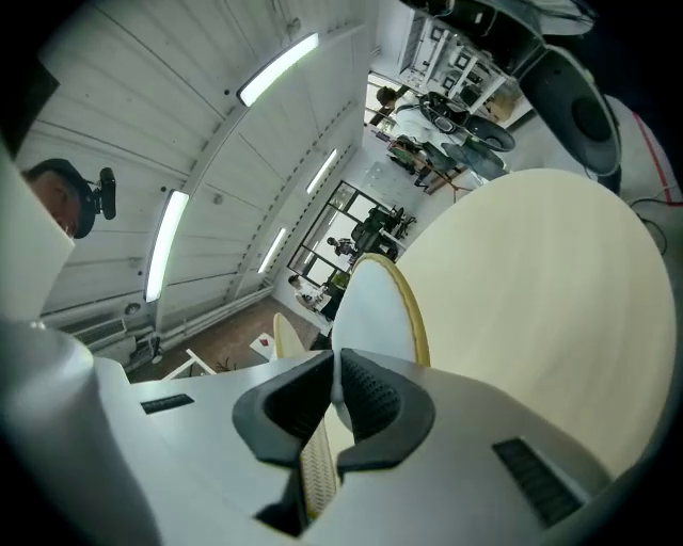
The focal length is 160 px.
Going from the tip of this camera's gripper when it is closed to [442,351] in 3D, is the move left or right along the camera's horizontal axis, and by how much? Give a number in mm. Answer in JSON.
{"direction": "right", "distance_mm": 214}

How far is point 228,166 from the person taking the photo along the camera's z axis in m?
1.666

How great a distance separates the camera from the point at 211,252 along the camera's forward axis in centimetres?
232.4

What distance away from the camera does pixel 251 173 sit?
6.946 feet

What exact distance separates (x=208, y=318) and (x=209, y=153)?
2768 millimetres

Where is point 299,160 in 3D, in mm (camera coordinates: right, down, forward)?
(-854, -2359, 3009)

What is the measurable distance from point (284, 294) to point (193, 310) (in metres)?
3.034

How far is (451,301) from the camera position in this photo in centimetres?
33.1

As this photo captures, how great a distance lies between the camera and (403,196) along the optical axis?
14.916ft

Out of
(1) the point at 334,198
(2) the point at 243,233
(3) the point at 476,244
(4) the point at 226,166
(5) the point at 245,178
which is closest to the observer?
(3) the point at 476,244

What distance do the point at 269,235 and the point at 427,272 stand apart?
4144mm

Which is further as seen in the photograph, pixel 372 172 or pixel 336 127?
pixel 372 172

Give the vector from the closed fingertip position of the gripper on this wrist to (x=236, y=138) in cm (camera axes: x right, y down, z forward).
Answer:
(-126.7, -169.8, 134.8)

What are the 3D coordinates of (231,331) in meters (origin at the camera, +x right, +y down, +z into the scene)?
(-2.355, 1.322, 3.008)

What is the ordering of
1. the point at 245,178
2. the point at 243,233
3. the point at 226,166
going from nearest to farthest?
the point at 226,166, the point at 245,178, the point at 243,233

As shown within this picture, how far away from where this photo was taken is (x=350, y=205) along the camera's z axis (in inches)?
194.90

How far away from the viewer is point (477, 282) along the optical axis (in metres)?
0.281

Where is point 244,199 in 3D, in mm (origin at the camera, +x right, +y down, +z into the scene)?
(-1598, -1199, 2380)

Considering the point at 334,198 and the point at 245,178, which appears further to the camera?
the point at 334,198

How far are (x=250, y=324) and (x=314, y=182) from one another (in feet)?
12.210

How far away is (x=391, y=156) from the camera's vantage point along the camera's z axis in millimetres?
4551

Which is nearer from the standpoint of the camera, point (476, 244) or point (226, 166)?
point (476, 244)

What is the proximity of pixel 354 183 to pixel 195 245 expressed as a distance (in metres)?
4.542

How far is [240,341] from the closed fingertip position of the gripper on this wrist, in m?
3.801

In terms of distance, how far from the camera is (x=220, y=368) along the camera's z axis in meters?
2.139

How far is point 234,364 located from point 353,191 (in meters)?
5.469

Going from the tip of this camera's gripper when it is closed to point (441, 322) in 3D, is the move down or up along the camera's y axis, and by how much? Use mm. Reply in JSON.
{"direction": "down", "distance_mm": 67}
